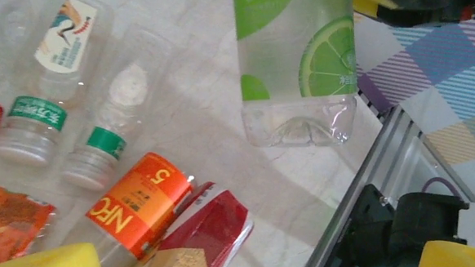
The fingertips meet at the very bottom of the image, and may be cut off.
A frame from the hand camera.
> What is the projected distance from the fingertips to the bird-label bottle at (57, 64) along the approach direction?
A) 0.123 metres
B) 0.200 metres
B
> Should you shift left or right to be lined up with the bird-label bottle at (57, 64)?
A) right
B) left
B
